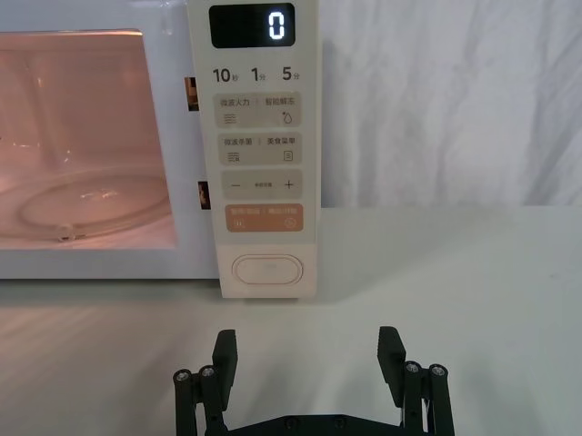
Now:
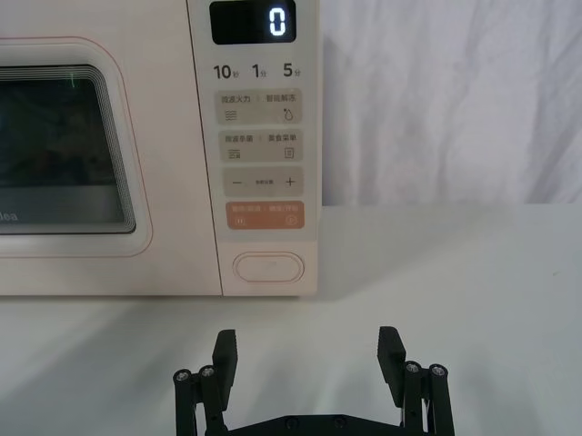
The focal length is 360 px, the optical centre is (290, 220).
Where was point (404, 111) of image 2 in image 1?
[403, 113]
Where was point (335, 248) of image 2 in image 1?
[334, 250]
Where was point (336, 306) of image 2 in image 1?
[334, 308]
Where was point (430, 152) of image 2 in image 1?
[429, 153]
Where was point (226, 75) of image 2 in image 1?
[226, 79]
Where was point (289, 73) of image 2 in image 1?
[288, 76]
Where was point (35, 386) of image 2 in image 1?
[34, 388]
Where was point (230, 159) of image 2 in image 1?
[229, 162]
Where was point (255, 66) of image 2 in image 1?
[254, 70]
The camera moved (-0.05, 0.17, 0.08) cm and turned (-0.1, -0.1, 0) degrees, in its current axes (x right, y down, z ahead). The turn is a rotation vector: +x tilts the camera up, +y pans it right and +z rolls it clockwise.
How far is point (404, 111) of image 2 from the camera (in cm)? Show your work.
Match in image 1: (403, 113)
Lens distortion: small
Corrected for the turn = (403, 113) rotated by (0.1, 0.1, 0) degrees = (404, 112)
Parallax in y = 112 - 111 = 1 px, too small to triangulate
Depth ~ 54.5 cm
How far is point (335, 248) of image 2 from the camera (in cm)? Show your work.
Match in image 1: (334, 250)
Lens distortion: small
Corrected for the turn = (334, 250) rotated by (0.1, 0.1, 0) degrees = (335, 249)
Parallax in y = 249 - 248 = 1 px, too small to triangulate
Depth ~ 40.8 cm
